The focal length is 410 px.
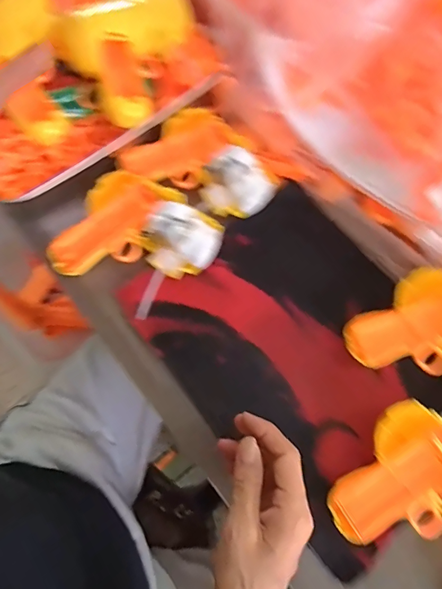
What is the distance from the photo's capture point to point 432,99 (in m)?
0.370

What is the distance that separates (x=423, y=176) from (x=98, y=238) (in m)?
0.317

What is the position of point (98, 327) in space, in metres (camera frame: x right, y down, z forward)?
(-0.125, 0.034, 0.425)

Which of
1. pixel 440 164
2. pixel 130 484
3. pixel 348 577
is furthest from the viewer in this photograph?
pixel 130 484

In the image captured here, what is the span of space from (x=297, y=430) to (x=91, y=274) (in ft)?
0.811

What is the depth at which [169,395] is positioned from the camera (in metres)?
0.407

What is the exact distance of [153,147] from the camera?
17.65 inches

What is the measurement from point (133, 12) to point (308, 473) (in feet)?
1.524

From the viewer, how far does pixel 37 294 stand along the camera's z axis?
66.2cm

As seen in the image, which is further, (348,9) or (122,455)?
(122,455)

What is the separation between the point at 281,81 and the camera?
37.9 centimetres

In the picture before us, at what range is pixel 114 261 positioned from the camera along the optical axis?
1.364 ft

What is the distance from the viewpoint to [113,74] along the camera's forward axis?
0.410 metres

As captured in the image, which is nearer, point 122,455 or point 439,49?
point 439,49

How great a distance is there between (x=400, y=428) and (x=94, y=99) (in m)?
0.429

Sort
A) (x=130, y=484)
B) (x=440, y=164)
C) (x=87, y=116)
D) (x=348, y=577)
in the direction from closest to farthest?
1. (x=348, y=577)
2. (x=440, y=164)
3. (x=87, y=116)
4. (x=130, y=484)

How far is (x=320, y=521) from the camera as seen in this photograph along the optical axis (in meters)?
0.342

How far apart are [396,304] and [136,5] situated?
1.262 ft

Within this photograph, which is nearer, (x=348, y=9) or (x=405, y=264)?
(x=348, y=9)

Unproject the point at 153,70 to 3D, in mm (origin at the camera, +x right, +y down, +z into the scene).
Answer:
(-71, -236, 436)

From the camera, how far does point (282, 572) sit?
0.852 feet

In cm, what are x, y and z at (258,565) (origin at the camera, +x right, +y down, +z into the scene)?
(2.3, 16.8, 25.7)

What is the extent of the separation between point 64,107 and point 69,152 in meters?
0.043
